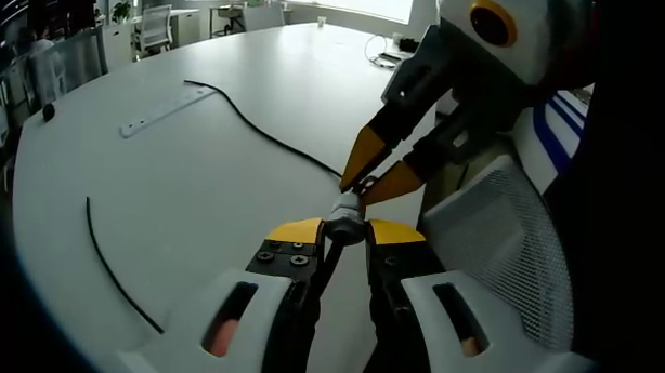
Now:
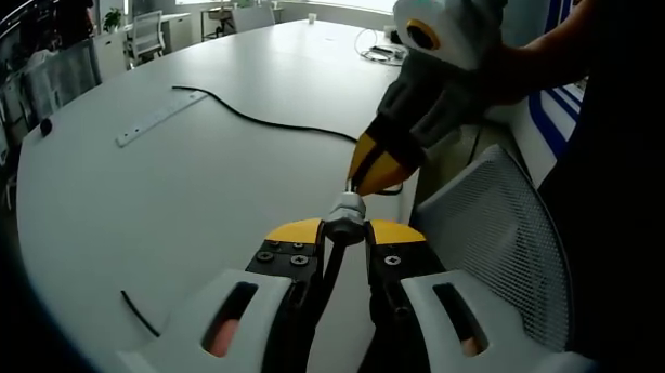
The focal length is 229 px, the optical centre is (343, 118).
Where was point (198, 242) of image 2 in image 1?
[200, 239]
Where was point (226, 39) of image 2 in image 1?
[235, 37]
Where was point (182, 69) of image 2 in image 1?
[189, 64]
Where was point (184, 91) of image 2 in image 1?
[192, 85]
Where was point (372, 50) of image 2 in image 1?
[381, 56]
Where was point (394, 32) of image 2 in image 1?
[404, 41]
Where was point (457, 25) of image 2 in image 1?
moved
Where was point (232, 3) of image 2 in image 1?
[242, 2]
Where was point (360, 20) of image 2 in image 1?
[369, 26]
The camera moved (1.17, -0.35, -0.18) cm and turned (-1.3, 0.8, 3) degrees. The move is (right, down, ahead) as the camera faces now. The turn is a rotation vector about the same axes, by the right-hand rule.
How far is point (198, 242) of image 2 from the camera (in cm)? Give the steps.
Same point in image 1: (200, 239)
Lens distortion: too large to triangulate
Depth by eye ~ 22.7 cm
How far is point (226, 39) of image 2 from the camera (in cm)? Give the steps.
Same point in image 1: (235, 37)
Lens distortion: too large to triangulate
Depth by eye ~ 113.8 cm
